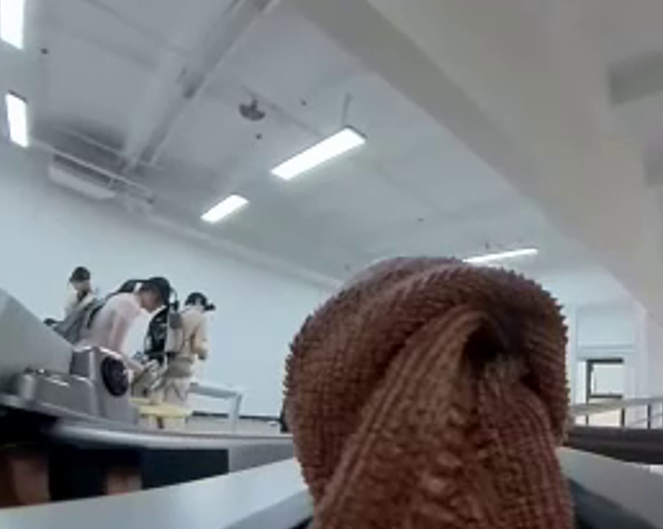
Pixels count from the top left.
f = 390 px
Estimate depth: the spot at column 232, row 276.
~7.36 m
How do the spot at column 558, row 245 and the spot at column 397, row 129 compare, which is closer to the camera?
the spot at column 397, row 129
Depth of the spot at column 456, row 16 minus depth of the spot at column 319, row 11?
~0.21 m
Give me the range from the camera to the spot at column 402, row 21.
~1.21 m
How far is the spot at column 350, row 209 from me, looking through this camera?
~6.43 m
